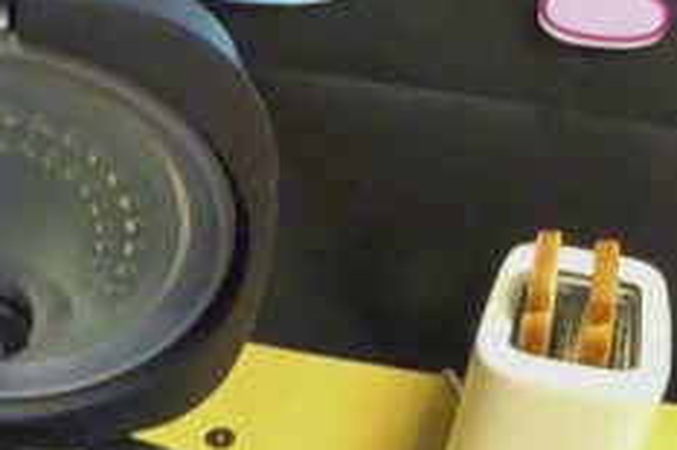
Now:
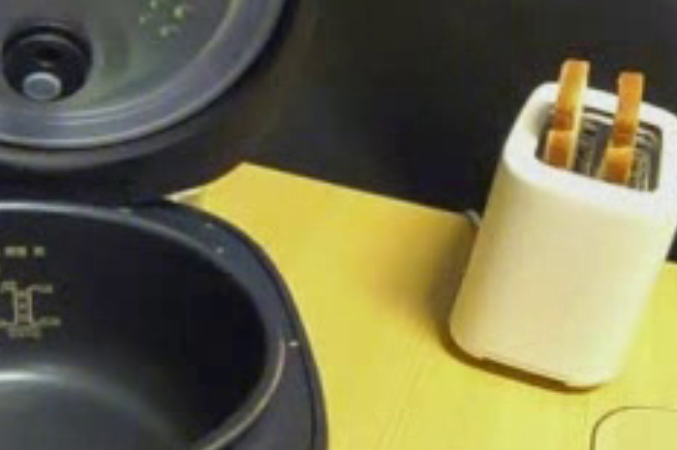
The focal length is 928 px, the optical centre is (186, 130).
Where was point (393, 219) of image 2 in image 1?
[369, 387]
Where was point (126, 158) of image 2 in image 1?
[79, 407]
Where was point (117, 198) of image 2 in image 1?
[73, 442]
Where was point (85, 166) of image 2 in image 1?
[38, 416]
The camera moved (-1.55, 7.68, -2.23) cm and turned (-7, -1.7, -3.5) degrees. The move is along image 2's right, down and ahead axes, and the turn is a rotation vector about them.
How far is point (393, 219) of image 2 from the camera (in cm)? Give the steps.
In image 1: (369, 387)
Lens distortion: too large to triangulate
Estimated depth ≈ 80.4 cm
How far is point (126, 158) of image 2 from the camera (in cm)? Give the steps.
In image 1: (79, 407)
Lens distortion: too large to triangulate
Estimated depth ≈ 44.5 cm
